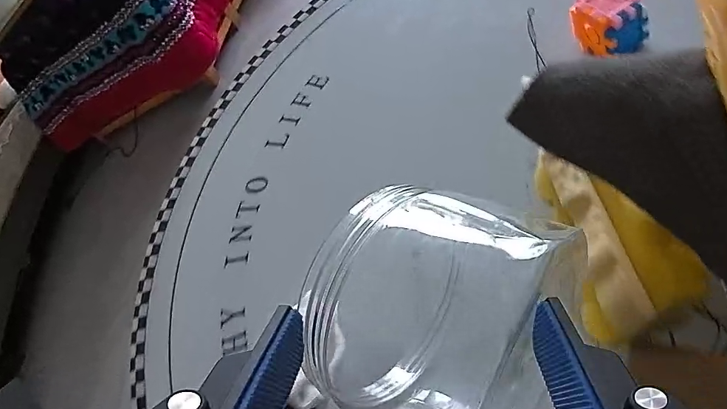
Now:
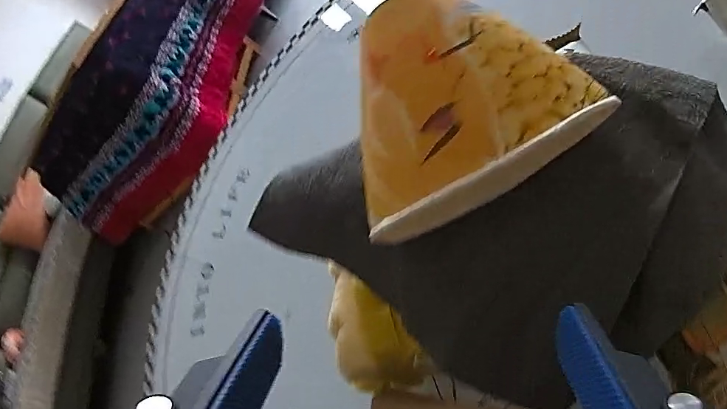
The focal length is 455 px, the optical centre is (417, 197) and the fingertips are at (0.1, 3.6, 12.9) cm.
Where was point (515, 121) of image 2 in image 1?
out of view
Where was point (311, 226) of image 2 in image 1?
[626, 136]
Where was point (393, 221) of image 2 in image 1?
out of view
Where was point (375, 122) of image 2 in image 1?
out of view
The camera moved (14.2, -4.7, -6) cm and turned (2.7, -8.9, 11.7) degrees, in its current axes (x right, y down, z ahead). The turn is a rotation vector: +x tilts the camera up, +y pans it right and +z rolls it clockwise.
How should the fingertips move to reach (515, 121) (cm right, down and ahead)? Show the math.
Same point in image 1: out of view, so can't triangulate
Depth ≈ 14.1 cm
Right of the camera = (x − centre x) × depth / focal length = (515 − 417) × 14.1 / 455 = 3.0 cm
Down from the camera = (y − centre y) × depth / focal length = (121 − 197) × 14.1 / 455 = -2.4 cm
From the fingertips = (right, down, depth) − fingertips = (3.0, -2.4, 14.1) − (0.1, 3.6, 12.9) = (2.9, -6.0, 1.2) cm
Between the fingers? no
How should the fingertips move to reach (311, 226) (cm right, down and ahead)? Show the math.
Same point in image 1: (626, 136)
Lens distortion: large, but it has little effect on this depth
Corrected for the turn = (626, 136) rotated by (-2.7, 8.9, -11.7) degrees = (700, 101)
Disparity in x = 700 − 311 = 389 px
Pixels from centre = 700 − 417 = 283 px
Depth = (focal length × move right − pixels from centre × move ahead) / disparity = (455 × 14.2 − 283 × (-6)) / 389 = (6461 − (-1698)) / 389 = 8159 / 389 = 21.0 cm
Right of the camera = (x − centre x) × depth / focal length = (311 − 417) × 21.0 / 455 = -4.9 cm
Down from the camera = (y − centre y) × depth / focal length = (226 − 197) × 21.0 / 455 = 1.3 cm
From the fingertips = (right, down, depth) − fingertips = (-4.9, 1.3, 21.0) − (0.1, 3.6, 12.9) = (-5.0, -2.3, 8.1) cm
Between the fingers? no
